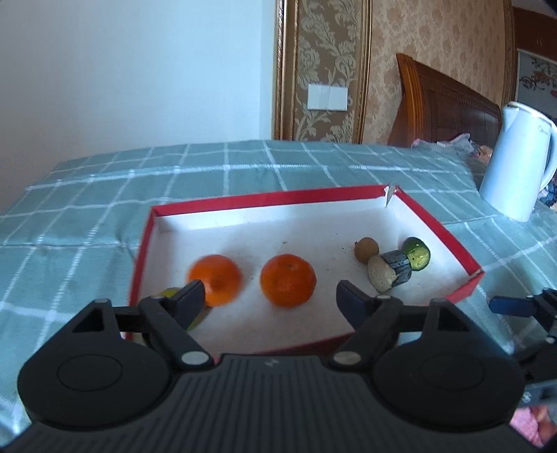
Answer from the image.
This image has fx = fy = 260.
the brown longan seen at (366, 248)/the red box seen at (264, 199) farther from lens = the red box
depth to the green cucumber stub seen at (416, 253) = 22.9 cm
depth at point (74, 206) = 32.5 cm
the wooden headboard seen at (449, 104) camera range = 107.0 cm
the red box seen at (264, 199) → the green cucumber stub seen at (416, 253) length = 17.7 cm
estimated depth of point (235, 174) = 43.1 cm
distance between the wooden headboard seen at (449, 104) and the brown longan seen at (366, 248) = 138.2 cm
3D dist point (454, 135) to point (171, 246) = 155.8 cm
